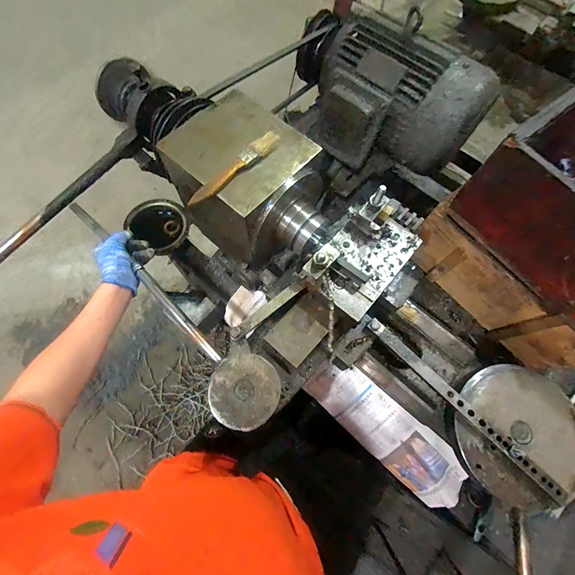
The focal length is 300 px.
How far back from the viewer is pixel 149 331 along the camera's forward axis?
131.9cm

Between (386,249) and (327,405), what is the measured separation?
315 mm

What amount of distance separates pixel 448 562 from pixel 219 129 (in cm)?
143.5

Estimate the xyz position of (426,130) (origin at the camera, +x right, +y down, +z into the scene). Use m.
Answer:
(0.248, -0.278, 0.525)

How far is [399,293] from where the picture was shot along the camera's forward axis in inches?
19.81

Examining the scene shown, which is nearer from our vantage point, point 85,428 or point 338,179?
point 338,179

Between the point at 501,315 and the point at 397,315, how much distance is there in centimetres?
21.5

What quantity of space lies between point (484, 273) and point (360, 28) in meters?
0.493

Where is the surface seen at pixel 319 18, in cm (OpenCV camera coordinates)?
(6.4, -53.6, 58.9)

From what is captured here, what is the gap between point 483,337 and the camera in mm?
613

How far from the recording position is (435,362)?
500 mm

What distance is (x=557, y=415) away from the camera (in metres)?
0.438

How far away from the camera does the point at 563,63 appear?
0.772 metres

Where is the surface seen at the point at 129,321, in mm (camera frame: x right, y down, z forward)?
(-720, 157, 1350)

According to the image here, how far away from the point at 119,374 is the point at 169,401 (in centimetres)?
24.9

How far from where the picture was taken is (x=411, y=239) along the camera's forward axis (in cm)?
47.2

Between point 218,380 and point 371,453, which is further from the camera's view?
point 371,453

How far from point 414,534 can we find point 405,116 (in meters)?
1.343

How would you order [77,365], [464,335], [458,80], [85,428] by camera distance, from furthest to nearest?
[85,428]
[464,335]
[458,80]
[77,365]

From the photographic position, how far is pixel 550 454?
41.4cm

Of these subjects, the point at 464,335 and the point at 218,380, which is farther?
the point at 464,335

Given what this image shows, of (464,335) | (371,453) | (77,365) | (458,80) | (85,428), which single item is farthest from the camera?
(85,428)

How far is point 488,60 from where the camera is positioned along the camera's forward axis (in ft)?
3.113
